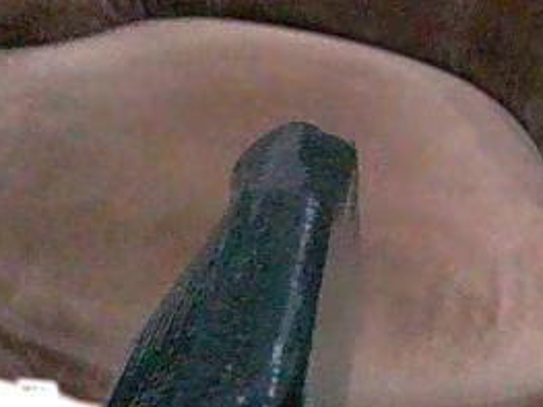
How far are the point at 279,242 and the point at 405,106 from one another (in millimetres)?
802

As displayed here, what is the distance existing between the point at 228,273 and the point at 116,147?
69.0cm

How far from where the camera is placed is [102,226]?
27.02 inches

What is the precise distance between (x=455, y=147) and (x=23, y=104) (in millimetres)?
401

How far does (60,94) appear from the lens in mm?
819

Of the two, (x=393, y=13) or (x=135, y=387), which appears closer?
(x=135, y=387)

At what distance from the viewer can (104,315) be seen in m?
0.653

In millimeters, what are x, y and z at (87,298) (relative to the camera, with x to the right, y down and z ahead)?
(-130, 66, 658)

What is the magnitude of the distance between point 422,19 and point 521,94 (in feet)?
0.514

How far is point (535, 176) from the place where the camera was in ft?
2.612

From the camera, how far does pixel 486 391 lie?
25.21 inches

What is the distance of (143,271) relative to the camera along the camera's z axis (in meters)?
0.663

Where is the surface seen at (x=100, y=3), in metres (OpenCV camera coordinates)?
(-0.188, -0.223, 0.959)

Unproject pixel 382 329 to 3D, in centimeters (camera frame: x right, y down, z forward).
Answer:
(8.4, 9.3, 64.0)

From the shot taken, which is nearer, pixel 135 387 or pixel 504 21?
pixel 135 387

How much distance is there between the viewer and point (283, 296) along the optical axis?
0.067 meters

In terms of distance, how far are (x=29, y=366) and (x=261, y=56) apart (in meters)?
0.401

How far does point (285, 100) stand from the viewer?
2.726ft

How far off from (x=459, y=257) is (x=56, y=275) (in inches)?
12.12

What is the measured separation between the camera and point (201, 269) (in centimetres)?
7.1
